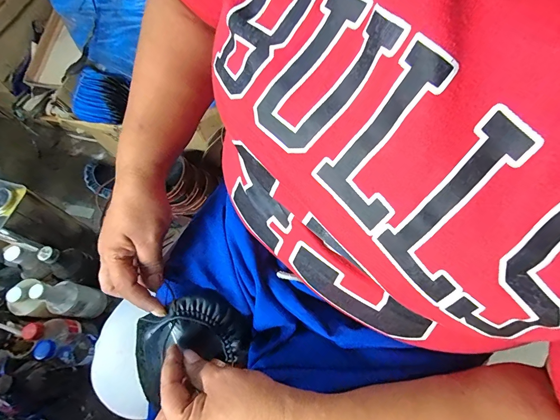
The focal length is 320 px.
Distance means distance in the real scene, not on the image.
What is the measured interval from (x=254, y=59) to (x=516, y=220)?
15.1cm

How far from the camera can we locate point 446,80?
0.424ft

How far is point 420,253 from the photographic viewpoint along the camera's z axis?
0.511 ft

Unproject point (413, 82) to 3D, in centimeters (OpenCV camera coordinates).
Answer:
(5.7, -5.4, 13.5)

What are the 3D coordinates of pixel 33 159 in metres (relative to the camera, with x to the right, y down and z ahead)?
(-0.734, -0.151, 0.948)

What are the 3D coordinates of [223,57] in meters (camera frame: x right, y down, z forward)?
(-0.036, -0.098, 0.205)

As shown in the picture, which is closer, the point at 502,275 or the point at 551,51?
the point at 551,51

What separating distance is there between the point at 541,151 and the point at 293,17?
13.1 centimetres

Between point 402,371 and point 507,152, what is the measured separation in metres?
0.21

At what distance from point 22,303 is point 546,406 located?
818 mm

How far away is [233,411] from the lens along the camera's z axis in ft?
0.75

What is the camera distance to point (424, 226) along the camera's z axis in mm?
151

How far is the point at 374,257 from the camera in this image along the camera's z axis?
0.17m

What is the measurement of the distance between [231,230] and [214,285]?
0.205ft

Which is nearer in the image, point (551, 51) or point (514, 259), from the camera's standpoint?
point (551, 51)

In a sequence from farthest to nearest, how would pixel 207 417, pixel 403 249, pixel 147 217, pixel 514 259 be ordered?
pixel 147 217, pixel 207 417, pixel 403 249, pixel 514 259

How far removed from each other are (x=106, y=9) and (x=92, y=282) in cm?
57.7

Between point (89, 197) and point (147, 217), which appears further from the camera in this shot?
point (89, 197)

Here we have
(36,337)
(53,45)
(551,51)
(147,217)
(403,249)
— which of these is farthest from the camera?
(53,45)

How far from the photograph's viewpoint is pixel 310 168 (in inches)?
7.04

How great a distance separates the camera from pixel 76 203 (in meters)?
0.90

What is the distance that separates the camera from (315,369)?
0.29 meters

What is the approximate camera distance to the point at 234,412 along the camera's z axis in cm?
22.7
